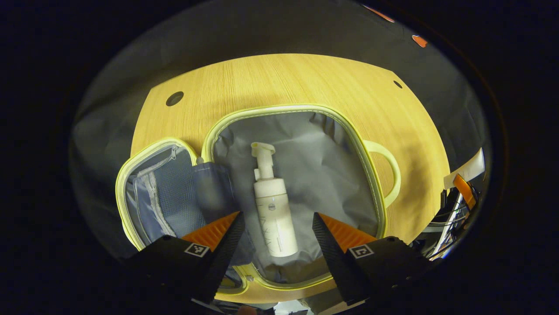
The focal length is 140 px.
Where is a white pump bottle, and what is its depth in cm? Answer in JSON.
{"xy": [272, 204], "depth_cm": 18.1}
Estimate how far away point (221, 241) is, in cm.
8.3
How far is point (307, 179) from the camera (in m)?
0.233
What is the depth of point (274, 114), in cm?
20.4
